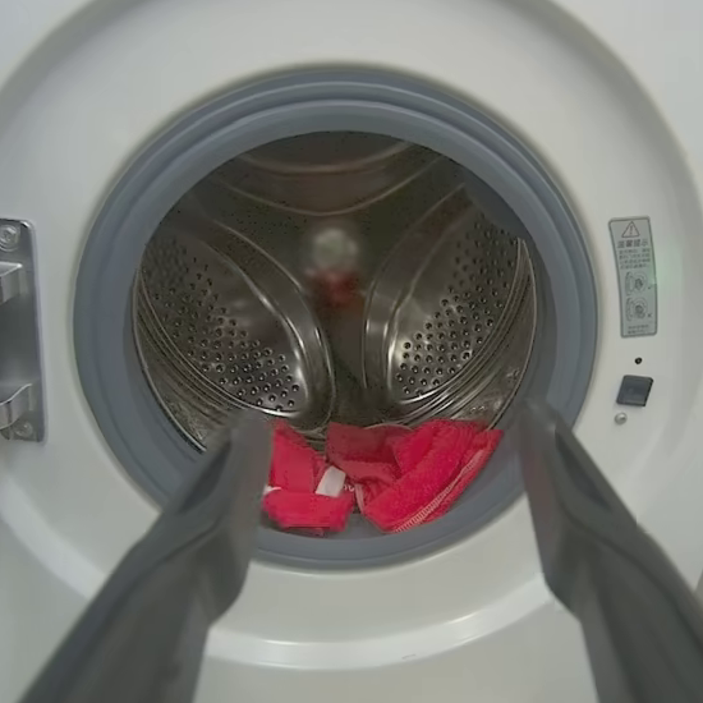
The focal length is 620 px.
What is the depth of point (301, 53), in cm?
33.6
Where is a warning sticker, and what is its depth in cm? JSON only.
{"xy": [632, 230], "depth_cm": 39.6}
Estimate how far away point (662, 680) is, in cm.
6.0
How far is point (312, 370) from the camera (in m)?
0.79
